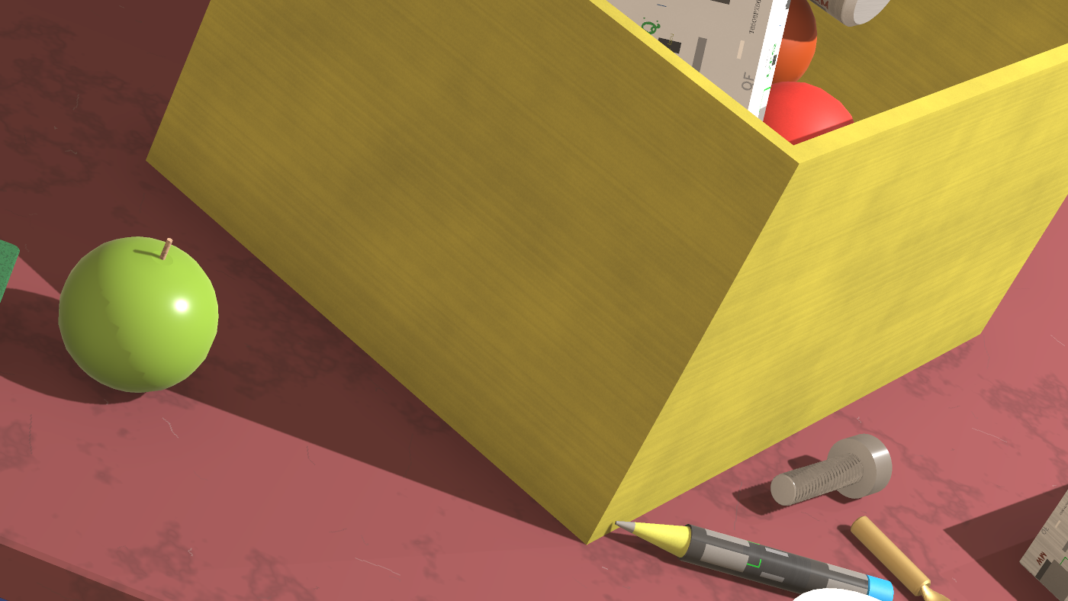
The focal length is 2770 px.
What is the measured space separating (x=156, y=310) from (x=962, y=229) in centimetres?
44.4

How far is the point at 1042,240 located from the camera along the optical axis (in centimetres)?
170.5

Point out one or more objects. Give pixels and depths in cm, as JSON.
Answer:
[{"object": "marker", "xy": [756, 560], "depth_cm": 128.1}]

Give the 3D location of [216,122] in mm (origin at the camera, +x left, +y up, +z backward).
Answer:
(153, 86, -1334)

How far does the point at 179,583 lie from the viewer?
3.699 ft

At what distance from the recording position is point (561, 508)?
1.27m

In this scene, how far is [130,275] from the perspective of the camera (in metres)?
1.18

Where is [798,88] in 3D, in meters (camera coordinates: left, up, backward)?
(-0.137, 0.110, -1.433)

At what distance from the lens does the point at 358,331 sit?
1.31 metres

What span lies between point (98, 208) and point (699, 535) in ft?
1.06

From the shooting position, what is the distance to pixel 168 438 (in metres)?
1.20

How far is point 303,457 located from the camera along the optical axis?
122.8cm

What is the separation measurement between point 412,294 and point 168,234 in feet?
0.42

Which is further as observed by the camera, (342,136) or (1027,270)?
(1027,270)

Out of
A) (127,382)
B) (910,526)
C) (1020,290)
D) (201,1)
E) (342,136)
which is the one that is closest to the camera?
(127,382)

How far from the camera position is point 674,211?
1.19m

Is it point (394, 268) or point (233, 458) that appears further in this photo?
point (394, 268)

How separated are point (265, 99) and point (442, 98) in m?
0.11
